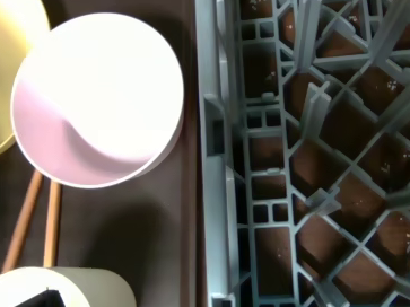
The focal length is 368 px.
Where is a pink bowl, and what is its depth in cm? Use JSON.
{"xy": [97, 98], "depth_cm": 28.3}
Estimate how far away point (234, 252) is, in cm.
17.5
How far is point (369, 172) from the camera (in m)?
0.26
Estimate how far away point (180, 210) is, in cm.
26.8
